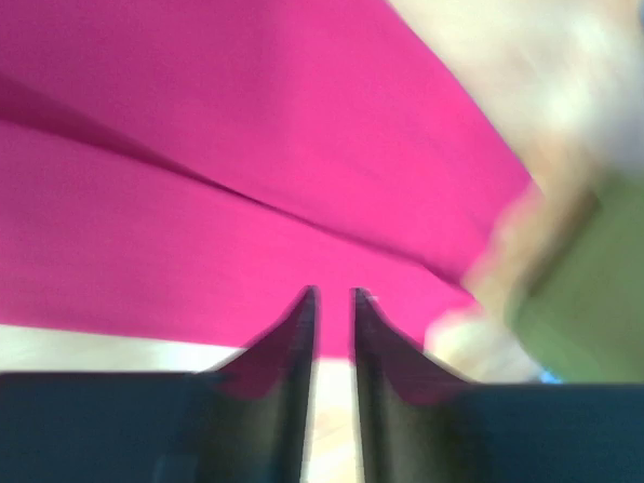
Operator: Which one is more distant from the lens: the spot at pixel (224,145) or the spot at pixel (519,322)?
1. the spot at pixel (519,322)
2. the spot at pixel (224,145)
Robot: 1
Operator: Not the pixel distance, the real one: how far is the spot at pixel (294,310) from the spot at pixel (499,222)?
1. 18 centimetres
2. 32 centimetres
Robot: 2
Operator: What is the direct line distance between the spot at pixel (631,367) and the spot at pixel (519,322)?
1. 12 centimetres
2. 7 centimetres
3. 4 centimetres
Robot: 1
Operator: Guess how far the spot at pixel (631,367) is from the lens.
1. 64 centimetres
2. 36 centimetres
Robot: 2
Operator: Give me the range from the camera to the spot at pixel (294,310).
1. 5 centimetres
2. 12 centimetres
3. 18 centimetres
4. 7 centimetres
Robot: 2
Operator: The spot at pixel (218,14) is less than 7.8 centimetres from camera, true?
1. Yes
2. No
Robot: 2
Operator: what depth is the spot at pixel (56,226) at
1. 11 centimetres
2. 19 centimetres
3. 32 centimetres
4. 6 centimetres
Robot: 2
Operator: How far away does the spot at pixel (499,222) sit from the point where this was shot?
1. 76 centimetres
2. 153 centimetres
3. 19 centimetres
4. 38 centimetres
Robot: 4
